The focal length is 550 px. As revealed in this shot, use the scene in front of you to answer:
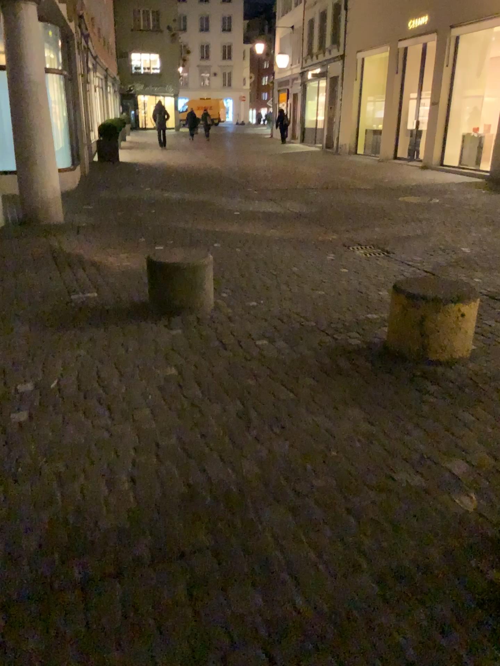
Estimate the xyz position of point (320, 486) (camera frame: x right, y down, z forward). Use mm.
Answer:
(269, 607, 2090)

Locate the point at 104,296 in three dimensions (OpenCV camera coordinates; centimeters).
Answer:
(-115, -23, 441)

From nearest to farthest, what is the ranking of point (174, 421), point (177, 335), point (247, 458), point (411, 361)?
point (247, 458), point (174, 421), point (411, 361), point (177, 335)

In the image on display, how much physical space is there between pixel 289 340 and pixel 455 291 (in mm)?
1049

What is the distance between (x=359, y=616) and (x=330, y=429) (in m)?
1.04

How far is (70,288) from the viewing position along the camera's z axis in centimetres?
461

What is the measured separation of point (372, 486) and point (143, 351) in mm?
1737

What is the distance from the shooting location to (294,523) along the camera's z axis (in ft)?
6.27

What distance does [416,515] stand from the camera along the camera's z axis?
1950 mm

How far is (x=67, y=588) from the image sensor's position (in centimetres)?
164

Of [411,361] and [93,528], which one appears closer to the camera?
[93,528]

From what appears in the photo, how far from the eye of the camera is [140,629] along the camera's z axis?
150 centimetres

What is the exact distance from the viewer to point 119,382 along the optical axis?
117 inches

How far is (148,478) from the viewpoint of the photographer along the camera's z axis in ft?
7.06

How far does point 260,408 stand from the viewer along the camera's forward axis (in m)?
2.69

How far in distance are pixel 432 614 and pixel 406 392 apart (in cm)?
146

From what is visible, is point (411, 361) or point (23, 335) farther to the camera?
point (23, 335)

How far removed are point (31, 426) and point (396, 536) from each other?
64.9 inches

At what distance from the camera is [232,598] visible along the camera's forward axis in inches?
62.9

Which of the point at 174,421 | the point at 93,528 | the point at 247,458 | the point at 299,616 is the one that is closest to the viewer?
the point at 299,616

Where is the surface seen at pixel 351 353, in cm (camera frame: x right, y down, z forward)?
(63, 17, 338)

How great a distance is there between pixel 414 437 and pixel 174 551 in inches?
47.7
